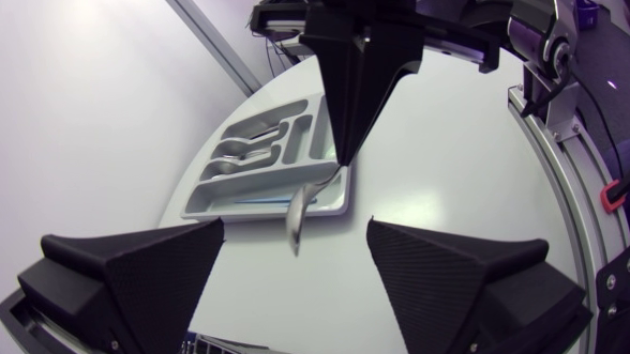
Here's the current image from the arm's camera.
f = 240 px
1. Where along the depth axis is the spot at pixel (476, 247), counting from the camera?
5 centimeters
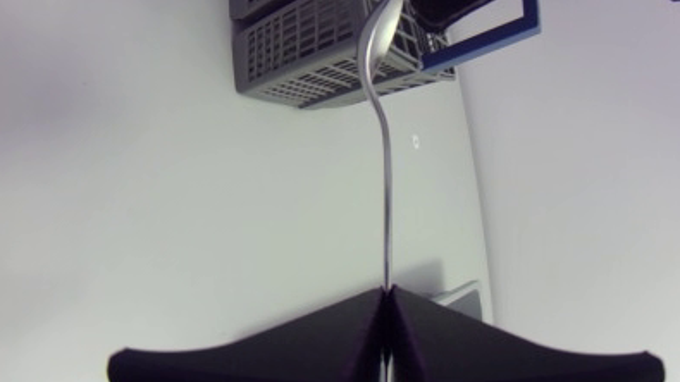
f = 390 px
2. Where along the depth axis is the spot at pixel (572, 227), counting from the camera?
64 centimeters
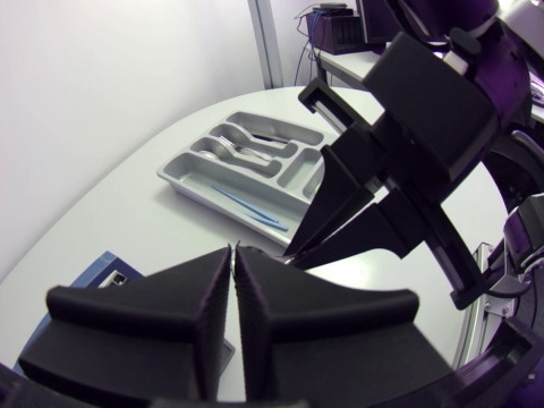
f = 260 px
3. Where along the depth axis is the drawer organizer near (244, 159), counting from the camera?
55 centimeters
